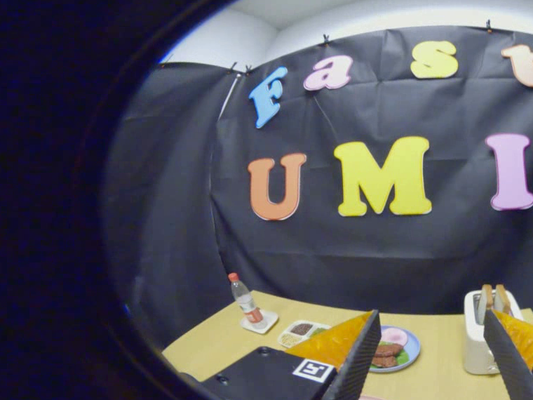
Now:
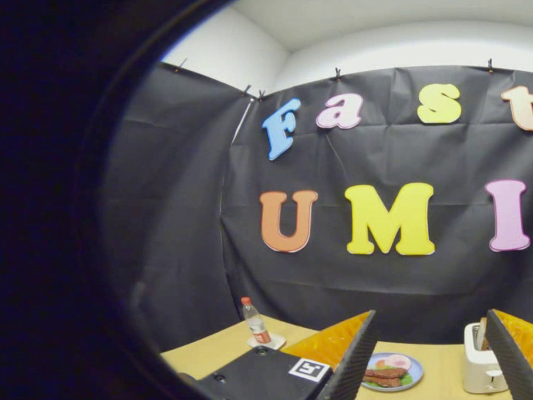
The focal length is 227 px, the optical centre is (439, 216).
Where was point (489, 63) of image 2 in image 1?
[488, 24]
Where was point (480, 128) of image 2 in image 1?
[478, 82]
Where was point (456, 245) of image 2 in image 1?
[455, 203]
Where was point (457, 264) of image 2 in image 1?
[456, 224]
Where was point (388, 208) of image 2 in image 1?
[381, 164]
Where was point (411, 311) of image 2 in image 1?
[407, 277]
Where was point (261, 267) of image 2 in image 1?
[252, 238]
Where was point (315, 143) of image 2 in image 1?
[303, 106]
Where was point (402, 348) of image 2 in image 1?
[397, 320]
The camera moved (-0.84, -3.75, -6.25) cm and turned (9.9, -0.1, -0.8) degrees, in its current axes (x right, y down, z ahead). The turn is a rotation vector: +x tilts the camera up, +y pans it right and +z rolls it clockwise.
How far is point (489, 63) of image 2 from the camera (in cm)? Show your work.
Same point in image 1: (488, 24)
Lens distortion: too large to triangulate
Depth by eye ≈ 95.1 cm
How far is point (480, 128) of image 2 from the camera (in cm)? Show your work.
Same point in image 1: (478, 82)
Lens distortion: too large to triangulate
Depth by eye ≈ 88.7 cm
